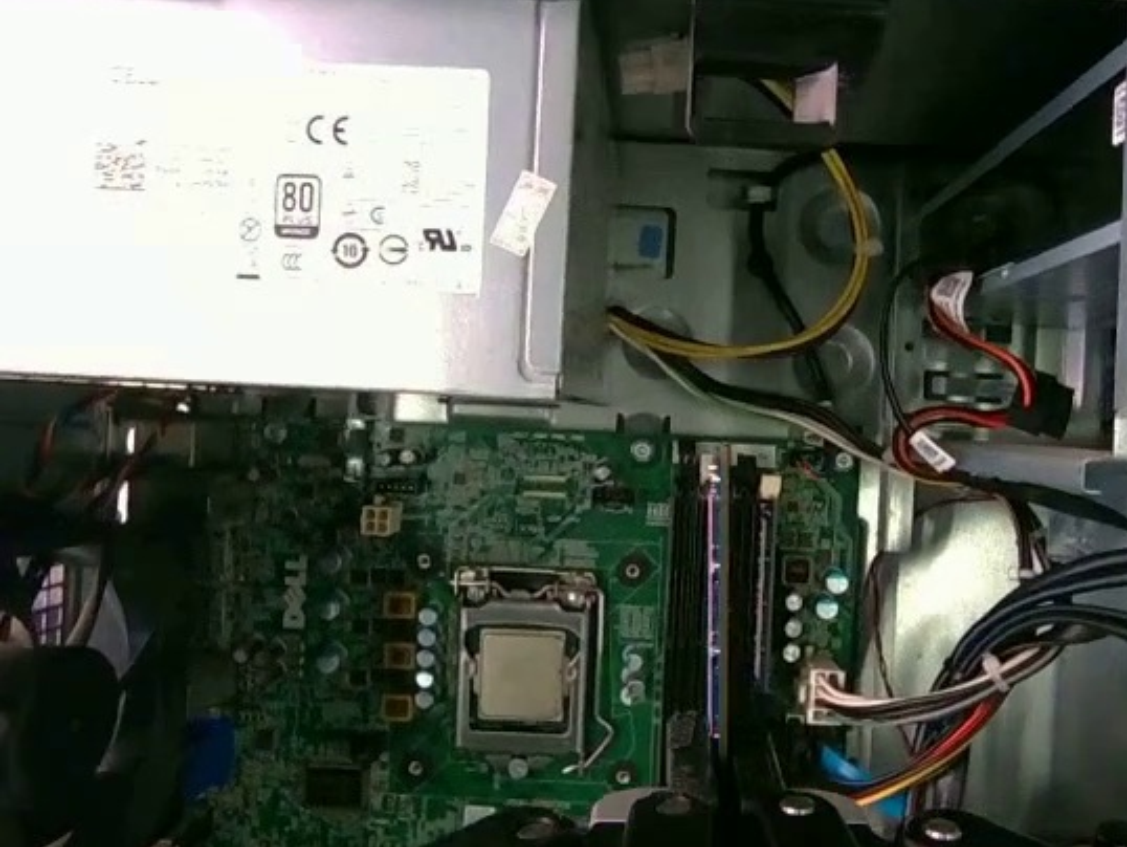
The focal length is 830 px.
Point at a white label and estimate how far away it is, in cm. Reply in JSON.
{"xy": [514, 233], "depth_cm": 15.6}
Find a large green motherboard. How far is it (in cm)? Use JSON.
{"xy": [440, 602], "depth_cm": 29.7}
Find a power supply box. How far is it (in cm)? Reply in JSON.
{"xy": [285, 177], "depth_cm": 15.6}
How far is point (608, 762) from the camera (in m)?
0.30
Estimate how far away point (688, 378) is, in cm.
29.1
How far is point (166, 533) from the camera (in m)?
0.24
